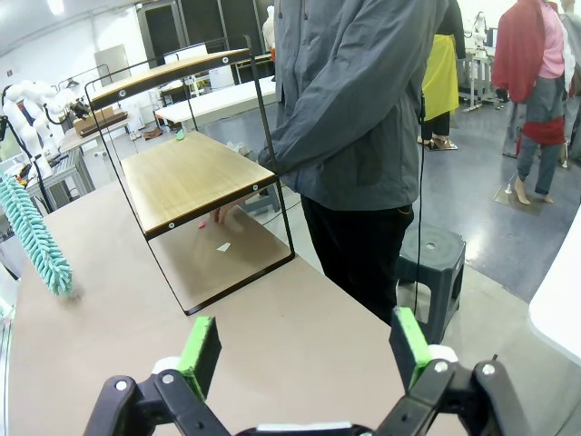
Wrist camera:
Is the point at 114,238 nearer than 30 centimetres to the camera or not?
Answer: No.
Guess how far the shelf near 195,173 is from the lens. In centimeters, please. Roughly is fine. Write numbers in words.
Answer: Fifty-two centimetres.
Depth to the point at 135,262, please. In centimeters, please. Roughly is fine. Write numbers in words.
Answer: Sixty-two centimetres.
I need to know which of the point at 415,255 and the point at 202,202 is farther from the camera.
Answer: The point at 415,255.
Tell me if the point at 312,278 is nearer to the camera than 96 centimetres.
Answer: Yes.
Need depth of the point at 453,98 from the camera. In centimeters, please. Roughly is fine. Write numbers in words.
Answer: Two hundred sixteen centimetres.
